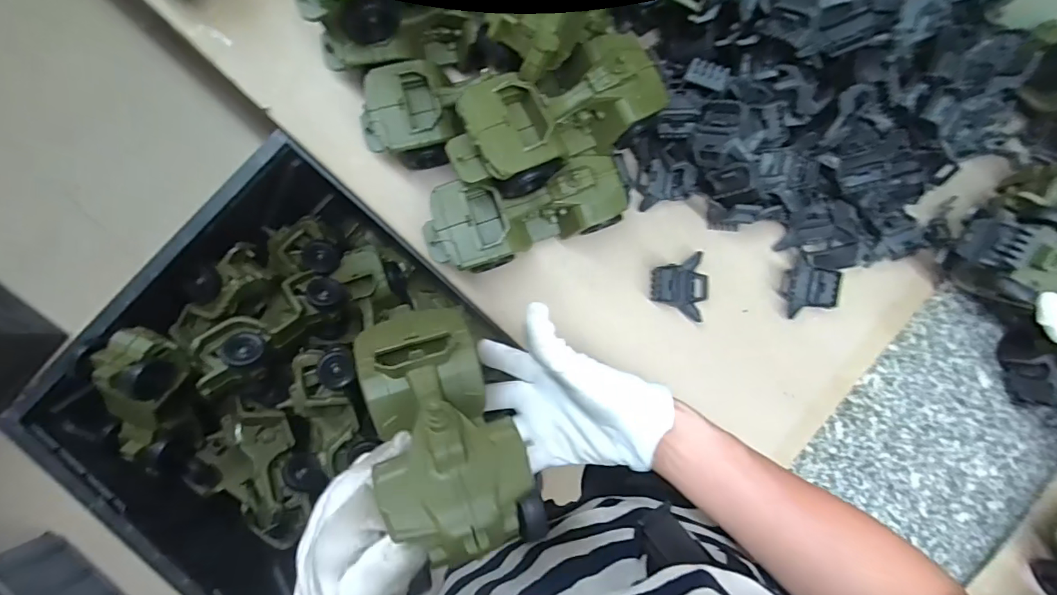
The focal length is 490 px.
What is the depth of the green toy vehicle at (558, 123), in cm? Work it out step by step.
Opposite edges: (447, 148), (660, 75)
Actual size: about 18.8 cm
Apparent size = sqrt((660 - 447)^2 + (148 - 75)^2) = 225 px
Depth = focal length * actual size / apparent size = 490 * 18.8 / 225 = 40.9 cm
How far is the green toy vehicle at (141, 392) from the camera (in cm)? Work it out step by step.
Opposite edges: (121, 329), (165, 436)
Actual size: about 12.8 cm
Apparent size = sqrt((165 - 121)^2 + (436 - 329)^2) = 116 px
Depth = focal length * actual size / apparent size = 490 * 12.8 / 116 = 54.1 cm
